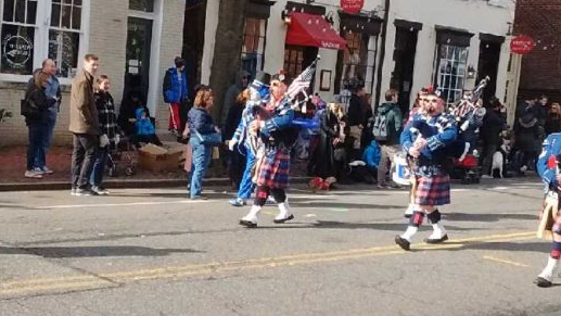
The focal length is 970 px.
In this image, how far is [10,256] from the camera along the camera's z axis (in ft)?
30.3

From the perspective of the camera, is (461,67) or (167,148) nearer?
(167,148)

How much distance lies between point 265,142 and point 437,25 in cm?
1815

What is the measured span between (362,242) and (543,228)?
2387 millimetres

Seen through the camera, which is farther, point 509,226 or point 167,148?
point 167,148

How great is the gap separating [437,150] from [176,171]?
7.73m

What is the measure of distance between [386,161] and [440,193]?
743 centimetres

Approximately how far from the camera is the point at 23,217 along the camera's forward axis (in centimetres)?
1171

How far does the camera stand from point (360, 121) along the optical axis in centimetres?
1955

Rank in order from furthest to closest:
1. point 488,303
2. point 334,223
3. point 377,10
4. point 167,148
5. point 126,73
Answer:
point 377,10
point 126,73
point 167,148
point 334,223
point 488,303

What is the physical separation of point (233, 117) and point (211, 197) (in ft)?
8.59

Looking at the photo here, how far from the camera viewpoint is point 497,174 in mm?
21822

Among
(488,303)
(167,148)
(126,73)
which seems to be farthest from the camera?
(126,73)

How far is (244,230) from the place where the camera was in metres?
11.8

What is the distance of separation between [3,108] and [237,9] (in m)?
5.33

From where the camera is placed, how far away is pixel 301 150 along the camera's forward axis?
726 inches

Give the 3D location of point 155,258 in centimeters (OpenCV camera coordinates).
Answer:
(-125, 101, 965)

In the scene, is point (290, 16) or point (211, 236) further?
point (290, 16)

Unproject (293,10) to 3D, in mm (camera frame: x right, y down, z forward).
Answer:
(323, -3669, 24284)

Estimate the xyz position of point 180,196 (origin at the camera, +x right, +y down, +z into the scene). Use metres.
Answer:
(-1.56, 0.59, 15.13)

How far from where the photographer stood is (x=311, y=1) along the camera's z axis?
24845mm

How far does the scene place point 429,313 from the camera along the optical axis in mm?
8427

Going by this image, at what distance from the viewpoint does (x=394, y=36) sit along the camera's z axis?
1090 inches
